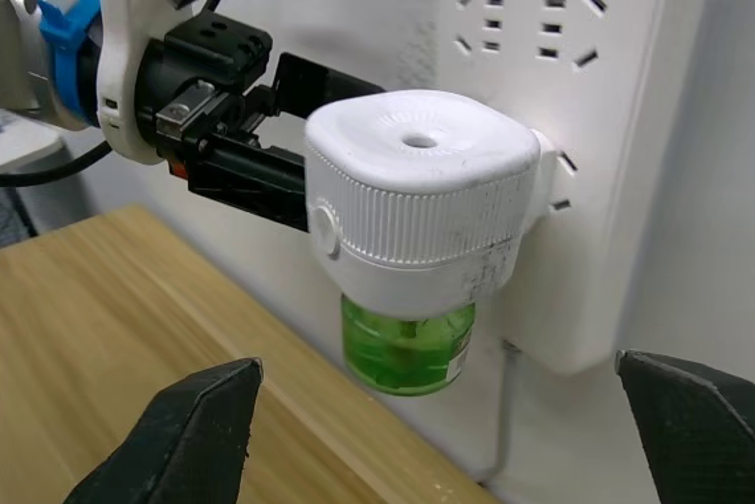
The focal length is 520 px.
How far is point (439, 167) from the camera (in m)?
0.12
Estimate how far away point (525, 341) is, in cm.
22.0
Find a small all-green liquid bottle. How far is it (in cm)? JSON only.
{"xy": [399, 357], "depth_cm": 16.5}
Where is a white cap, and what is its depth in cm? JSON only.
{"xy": [421, 175], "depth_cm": 11.8}
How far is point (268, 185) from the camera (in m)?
0.18
